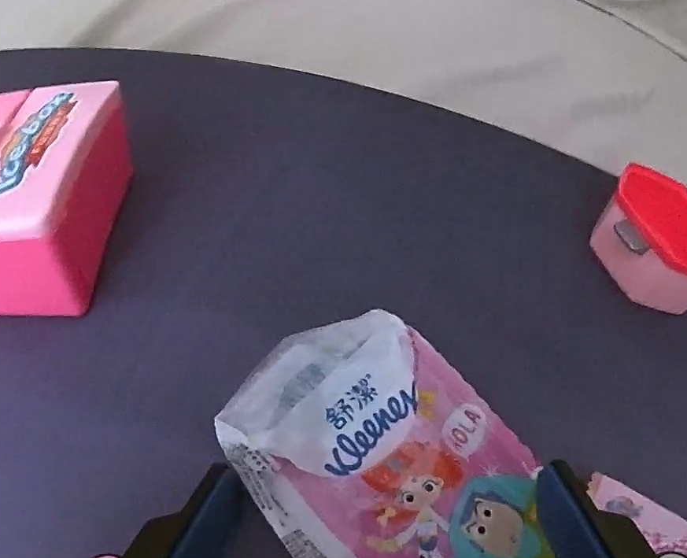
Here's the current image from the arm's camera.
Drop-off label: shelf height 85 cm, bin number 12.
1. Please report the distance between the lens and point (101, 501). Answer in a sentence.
The image puts point (101, 501) at a depth of 0.106 metres.
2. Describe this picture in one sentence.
A pink and white Kleenex pack with cartoon characters sits between dark gripper fingers on a dark surface with a curved edge, with a few pink items around it.
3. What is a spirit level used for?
It is used to check whether a surface is perfectly horizontal or vertical.
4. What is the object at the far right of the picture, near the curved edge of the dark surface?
It is a small pink container with a red lid and a grey clasp.
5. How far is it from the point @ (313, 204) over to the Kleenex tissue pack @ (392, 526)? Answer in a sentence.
The distance separating the point @ (313, 204) and the Kleenex tissue pack @ (392, 526) is roughly 0.119 metres.
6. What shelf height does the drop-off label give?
The label gives a shelf height of 85 cm.
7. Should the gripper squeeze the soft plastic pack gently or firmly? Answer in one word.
Gently
